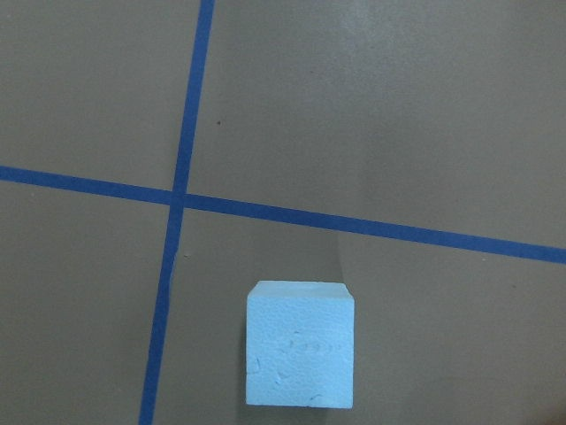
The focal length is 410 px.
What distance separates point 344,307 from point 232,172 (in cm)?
13.0

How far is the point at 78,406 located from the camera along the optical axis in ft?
0.974

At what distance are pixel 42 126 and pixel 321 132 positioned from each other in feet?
0.671

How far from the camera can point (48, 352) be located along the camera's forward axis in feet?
0.977

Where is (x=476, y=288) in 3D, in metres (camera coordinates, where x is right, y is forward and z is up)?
(0.136, 0.287, -0.054)

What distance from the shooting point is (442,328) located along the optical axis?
0.943 ft

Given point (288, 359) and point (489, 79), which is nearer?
point (288, 359)

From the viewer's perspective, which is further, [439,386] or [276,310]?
[439,386]

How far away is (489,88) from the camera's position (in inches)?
11.27

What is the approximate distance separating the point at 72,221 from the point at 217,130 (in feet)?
0.413

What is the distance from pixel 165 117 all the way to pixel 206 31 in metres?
0.068

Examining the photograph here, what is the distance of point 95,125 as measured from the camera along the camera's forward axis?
29.7cm

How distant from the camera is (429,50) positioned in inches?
11.34

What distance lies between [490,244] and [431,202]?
0.051m

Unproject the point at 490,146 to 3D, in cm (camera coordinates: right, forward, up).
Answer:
(14.6, 28.6, 4.5)

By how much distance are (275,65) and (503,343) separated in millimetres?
254

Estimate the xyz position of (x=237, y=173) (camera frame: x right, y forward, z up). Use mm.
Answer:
(-33, 294, 27)

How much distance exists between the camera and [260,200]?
0.961 feet

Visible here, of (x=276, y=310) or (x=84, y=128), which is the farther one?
(x=84, y=128)

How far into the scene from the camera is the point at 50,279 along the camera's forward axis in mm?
298

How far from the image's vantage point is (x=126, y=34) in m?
0.297
